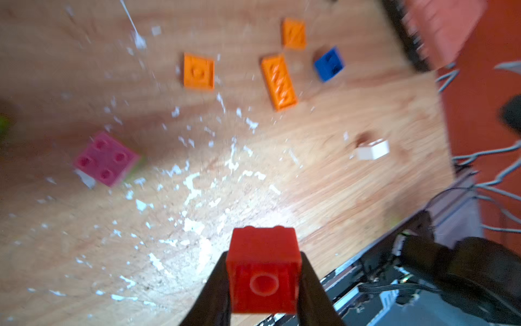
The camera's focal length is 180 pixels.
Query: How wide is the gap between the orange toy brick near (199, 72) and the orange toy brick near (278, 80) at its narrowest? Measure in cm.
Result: about 6.1 cm
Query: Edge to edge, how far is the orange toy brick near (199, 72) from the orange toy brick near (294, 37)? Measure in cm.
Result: about 10.5 cm
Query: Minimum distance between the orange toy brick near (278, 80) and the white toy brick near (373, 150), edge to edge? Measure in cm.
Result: about 13.2 cm
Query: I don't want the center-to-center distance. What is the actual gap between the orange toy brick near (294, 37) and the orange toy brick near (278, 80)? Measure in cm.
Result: about 2.2 cm
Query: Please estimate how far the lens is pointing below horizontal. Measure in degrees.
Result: about 69 deg
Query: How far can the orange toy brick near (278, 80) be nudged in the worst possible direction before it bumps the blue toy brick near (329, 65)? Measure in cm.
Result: about 5.0 cm
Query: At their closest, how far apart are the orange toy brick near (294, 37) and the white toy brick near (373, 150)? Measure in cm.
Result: about 16.7 cm
